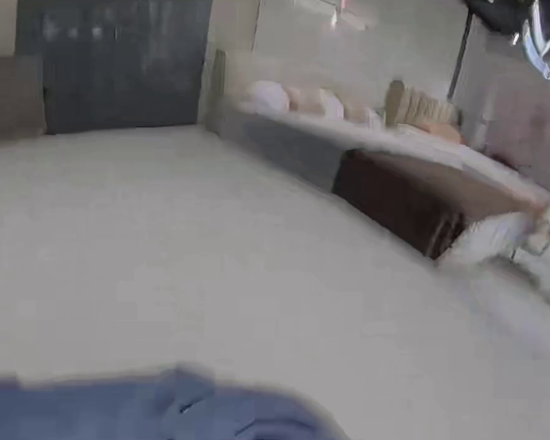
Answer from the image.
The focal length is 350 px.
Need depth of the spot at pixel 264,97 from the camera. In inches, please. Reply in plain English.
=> From where the picture was taken, the spot at pixel 264,97 is about 107.1 in away.
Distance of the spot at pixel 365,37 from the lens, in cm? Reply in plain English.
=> The range from the camera to the spot at pixel 365,37 is 366.4 cm.
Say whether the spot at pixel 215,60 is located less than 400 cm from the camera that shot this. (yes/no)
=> yes
